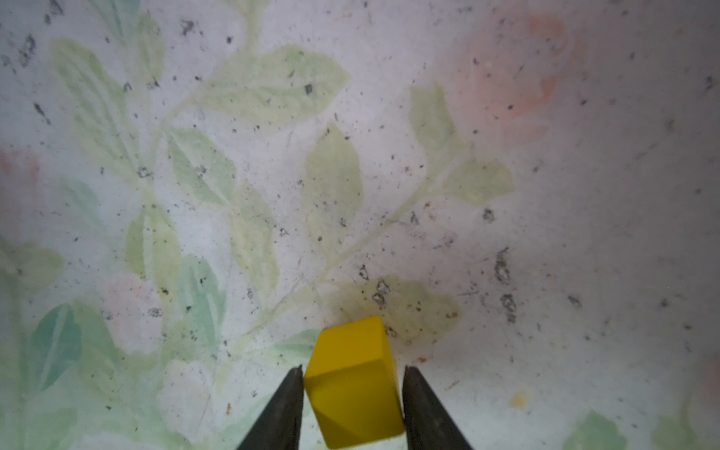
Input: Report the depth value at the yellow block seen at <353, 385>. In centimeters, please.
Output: Roughly 8.5 cm
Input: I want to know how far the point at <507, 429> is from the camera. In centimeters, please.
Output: Roughly 11.9 cm
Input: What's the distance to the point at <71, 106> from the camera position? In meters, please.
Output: Roughly 0.107 m
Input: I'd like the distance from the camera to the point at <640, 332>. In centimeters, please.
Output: Roughly 10.7 cm
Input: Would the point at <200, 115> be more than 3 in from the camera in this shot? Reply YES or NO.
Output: YES
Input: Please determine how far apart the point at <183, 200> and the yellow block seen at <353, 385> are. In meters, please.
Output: Roughly 0.100 m
